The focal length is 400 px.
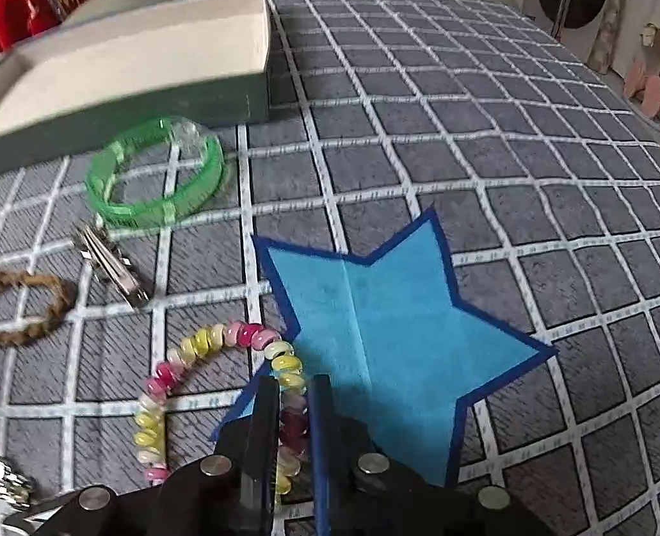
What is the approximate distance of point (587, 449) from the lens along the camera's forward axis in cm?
12.1

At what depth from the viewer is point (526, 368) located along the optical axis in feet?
0.463

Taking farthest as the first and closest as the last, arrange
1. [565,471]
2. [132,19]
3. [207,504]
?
[132,19] → [565,471] → [207,504]

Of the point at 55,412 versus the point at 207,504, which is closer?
the point at 207,504

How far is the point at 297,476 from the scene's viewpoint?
11.6 centimetres

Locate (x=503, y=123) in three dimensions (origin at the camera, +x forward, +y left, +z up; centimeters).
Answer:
(23.3, -11.7, 9.7)

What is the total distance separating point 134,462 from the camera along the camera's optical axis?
114 millimetres

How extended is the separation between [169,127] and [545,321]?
21.7cm

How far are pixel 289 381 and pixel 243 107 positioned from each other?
158 millimetres

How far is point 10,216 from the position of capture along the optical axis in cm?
17.9

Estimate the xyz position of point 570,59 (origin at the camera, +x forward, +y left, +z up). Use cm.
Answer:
(32.4, -26.5, 22.6)

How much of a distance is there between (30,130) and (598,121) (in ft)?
1.363

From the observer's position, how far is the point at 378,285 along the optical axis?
0.523 feet

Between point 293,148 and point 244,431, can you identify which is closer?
point 244,431

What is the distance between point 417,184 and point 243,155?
0.092m

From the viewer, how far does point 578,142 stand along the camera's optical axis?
232 millimetres

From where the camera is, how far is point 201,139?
191mm
